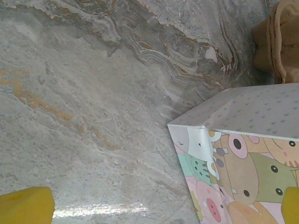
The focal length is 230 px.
distance from the bag seen at x=267, y=149 to the marble table seen at x=90, y=90? (Unit: cm) A rough figure will do. Digits only.
15

The bag seen at x=267, y=149 is less than 9 cm from camera, true?
No.

The point at x=195, y=187 vs the point at x=27, y=180: is the first one nearer the camera?
No.

Could you estimate how far the marble table seen at x=90, y=90 is from the camera? (Unit: cm) A rough figure will do. Digits only.
21

